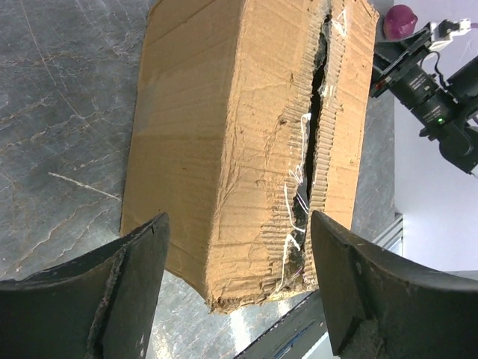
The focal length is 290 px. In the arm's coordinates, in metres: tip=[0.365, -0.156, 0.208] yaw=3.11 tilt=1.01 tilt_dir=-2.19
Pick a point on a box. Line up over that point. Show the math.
Box: pixel (221, 155)
Going straight down, the gripper lands at: (201, 209)
Gap right in the picture: about 0.008 m
Gap up in the picture: about 0.032 m
Picture right, in the arm's axes = (cos(yaw), sin(yaw)) = (cos(3.11), sin(3.11)) = (-1.000, 0.032)
Picture up, in the arm's axes = (-sin(yaw), cos(yaw)) = (-0.032, -1.000)
Move = gap right * picture right + gap up * picture up = 0.008 * (-1.000, 0.032) + 0.032 * (-0.032, -1.000) = (-0.009, -0.032) m
Target = tip + move = (0.365, -0.156) + (-0.009, -0.032) = (0.356, -0.188) m
Length of the move = sqrt((-0.009)^2 + (-0.032)^2) = 0.033 m
Lined up before the move (within 0.02 m)? 0.033 >= 0.02, so no
